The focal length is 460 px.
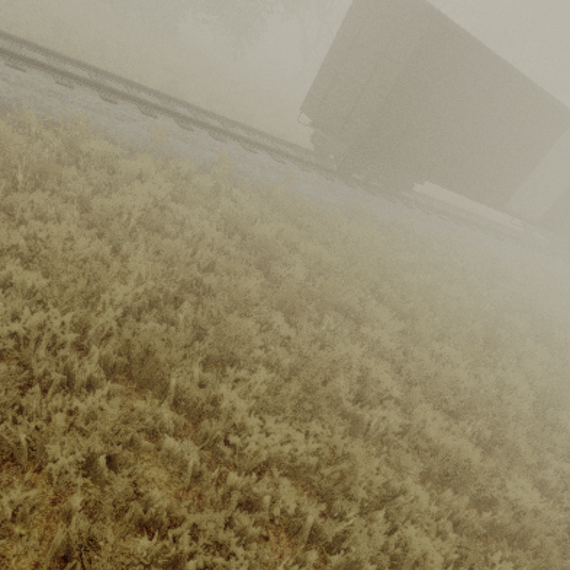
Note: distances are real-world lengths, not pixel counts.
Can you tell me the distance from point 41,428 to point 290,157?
12.0 meters

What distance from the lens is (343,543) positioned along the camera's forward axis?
13.6ft

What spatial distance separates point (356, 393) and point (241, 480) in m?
2.68

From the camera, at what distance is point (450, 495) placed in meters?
5.32

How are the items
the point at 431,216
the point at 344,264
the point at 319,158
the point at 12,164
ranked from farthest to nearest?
the point at 431,216
the point at 319,158
the point at 344,264
the point at 12,164

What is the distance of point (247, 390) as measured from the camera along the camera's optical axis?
5050 millimetres

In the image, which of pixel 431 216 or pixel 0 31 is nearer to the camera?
pixel 0 31

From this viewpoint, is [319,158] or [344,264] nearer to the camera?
[344,264]

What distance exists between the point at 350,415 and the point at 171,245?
138 inches

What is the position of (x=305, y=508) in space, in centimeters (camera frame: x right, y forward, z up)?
(18, 427, -210)

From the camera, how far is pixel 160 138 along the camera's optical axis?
10.0 meters

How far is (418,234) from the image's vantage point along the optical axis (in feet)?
52.3

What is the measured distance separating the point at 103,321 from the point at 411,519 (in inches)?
152

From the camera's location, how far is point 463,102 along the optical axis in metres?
14.5

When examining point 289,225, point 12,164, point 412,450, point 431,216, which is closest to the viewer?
point 412,450

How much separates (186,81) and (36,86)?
1091 centimetres

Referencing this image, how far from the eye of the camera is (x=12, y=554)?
2753mm

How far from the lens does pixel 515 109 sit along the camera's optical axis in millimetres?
15799

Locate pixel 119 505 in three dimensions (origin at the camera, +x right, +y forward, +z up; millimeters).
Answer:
(-1313, 3440, -1748)

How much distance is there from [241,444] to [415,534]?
193 cm

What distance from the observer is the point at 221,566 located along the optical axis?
3299mm

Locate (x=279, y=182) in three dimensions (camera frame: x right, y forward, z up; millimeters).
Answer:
(-219, 12524, 2690)

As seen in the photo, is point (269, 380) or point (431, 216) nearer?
point (269, 380)
